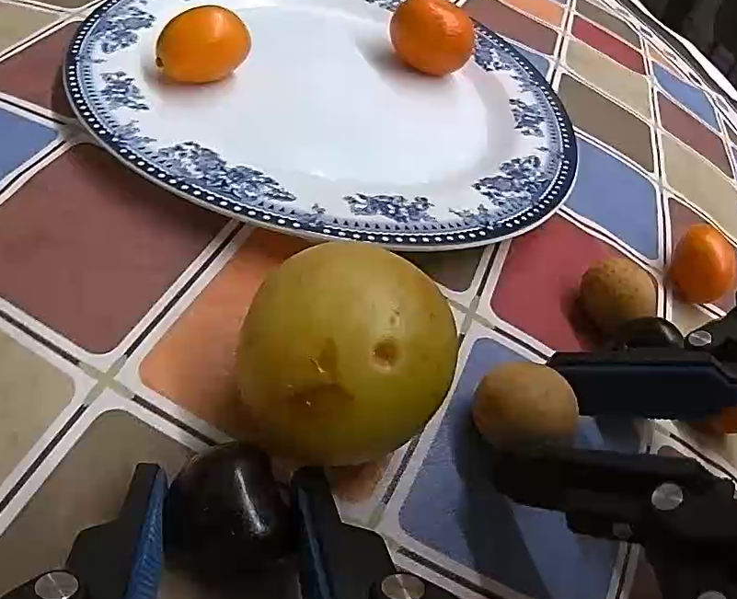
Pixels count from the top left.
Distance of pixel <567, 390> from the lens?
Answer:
5.4 in
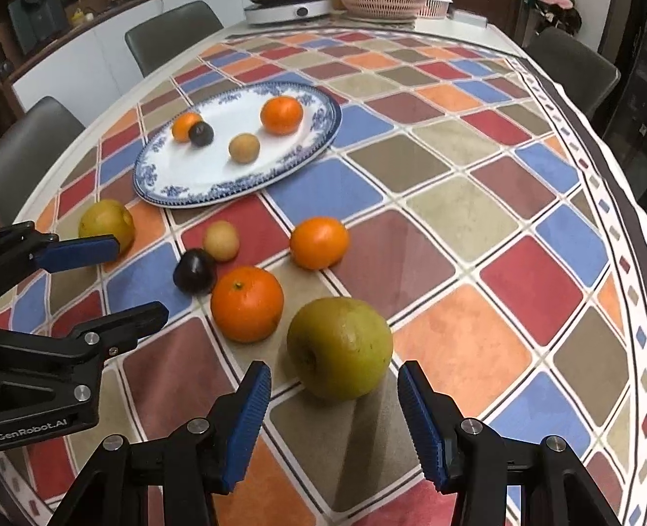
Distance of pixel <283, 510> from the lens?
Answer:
4.4 in
